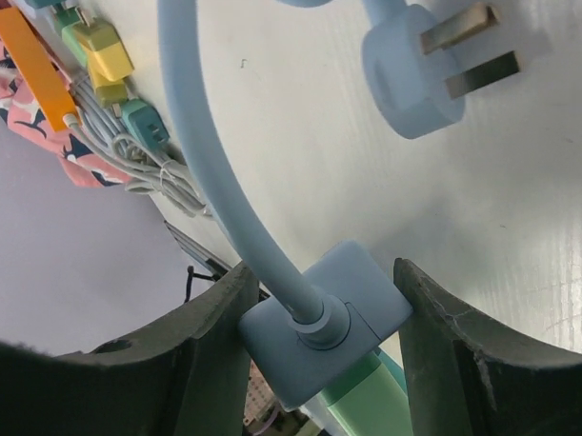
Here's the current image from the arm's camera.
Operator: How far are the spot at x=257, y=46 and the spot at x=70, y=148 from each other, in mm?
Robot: 584
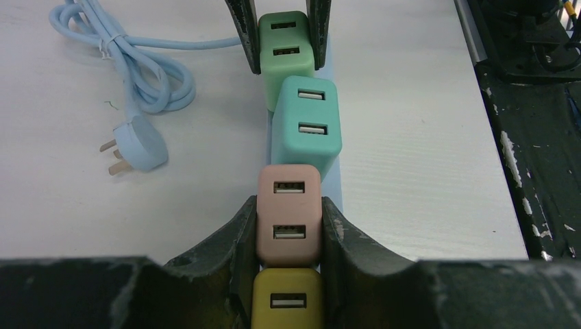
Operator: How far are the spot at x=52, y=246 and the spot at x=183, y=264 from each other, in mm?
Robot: 176
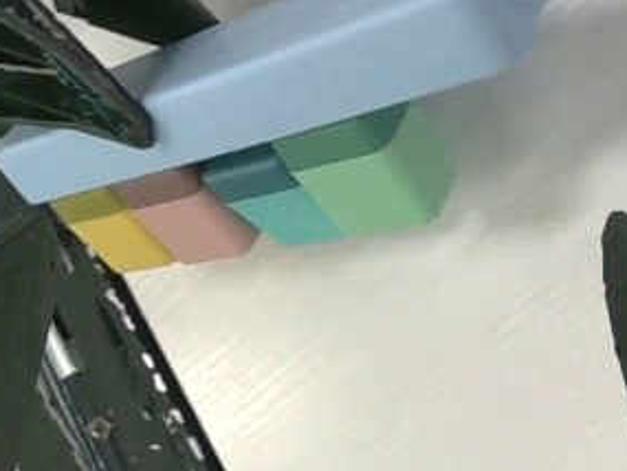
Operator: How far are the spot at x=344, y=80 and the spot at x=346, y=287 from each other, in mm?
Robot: 136
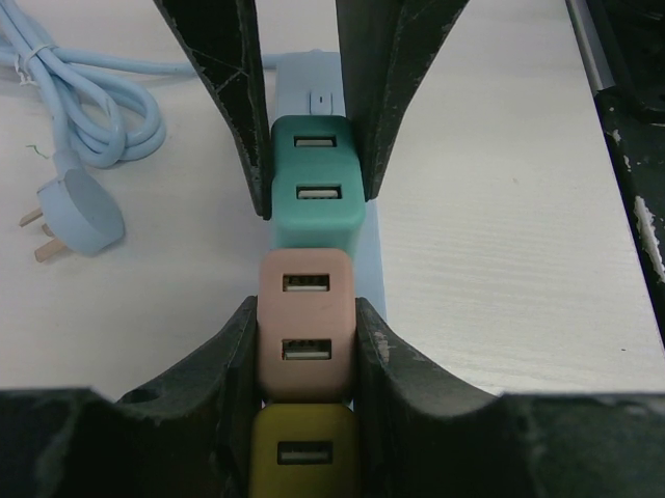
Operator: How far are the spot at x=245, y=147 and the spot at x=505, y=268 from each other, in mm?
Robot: 143
